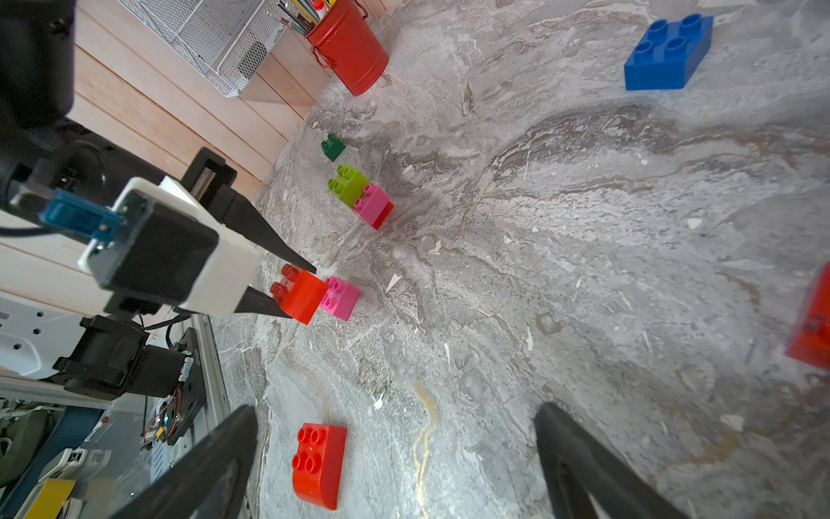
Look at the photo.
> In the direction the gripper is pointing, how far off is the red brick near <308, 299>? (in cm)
11.3 cm in the pointing direction.
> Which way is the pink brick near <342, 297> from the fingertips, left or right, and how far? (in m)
From here, 0.056 m to the left.
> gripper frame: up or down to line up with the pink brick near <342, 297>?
The gripper should go down.
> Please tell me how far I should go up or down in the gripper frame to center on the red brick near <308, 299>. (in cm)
Shift 3.3 cm down.
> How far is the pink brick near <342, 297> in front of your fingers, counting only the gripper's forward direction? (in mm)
170 mm.
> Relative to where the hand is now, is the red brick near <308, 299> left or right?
Confirmed: left.
